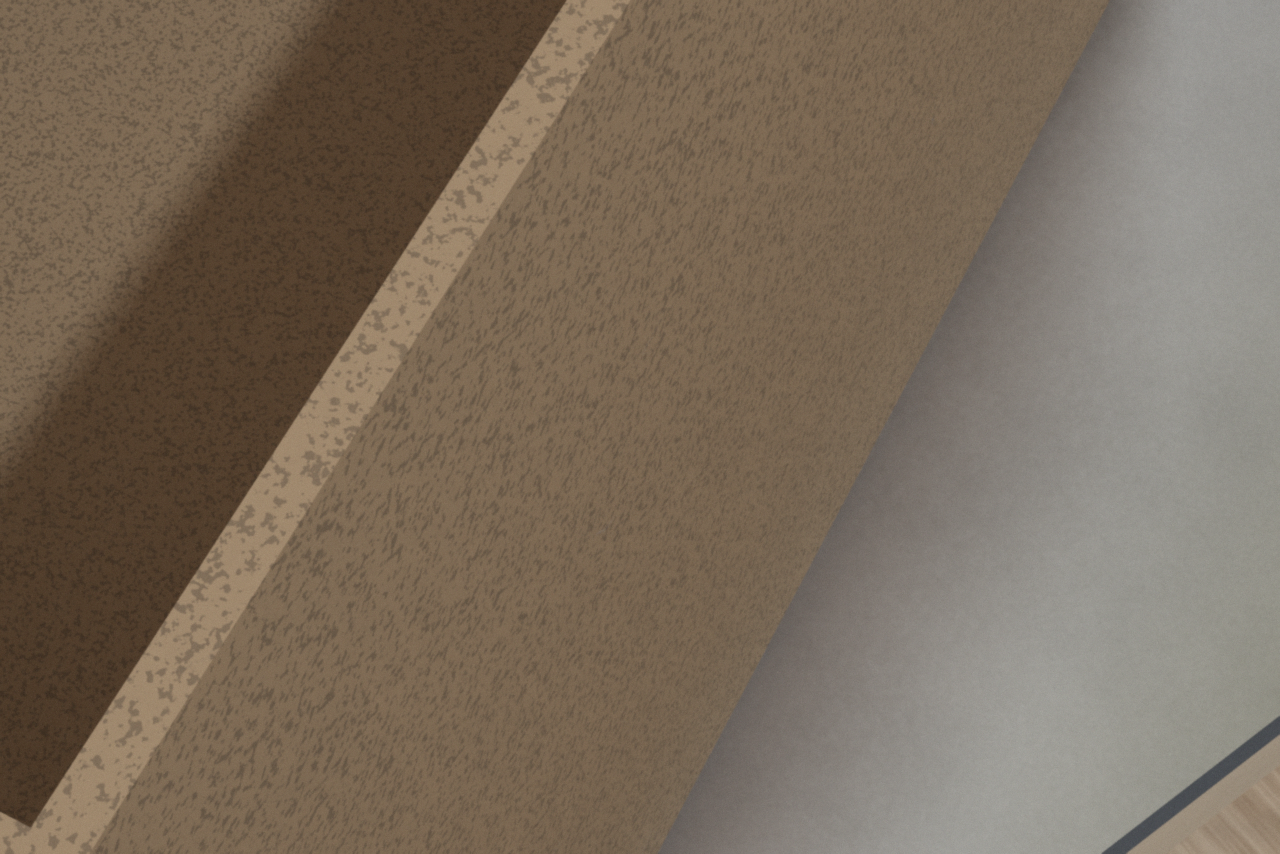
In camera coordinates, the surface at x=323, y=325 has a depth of 434 millimeters.
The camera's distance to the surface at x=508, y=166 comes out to 190 millimeters.
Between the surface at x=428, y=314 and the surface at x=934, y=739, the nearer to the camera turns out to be the surface at x=428, y=314.
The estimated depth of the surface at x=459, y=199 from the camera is 189 millimeters.
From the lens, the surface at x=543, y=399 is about 223 millimeters away.
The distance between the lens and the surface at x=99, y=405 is 427 millimeters.
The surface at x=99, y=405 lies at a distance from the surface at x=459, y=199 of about 250 millimeters.
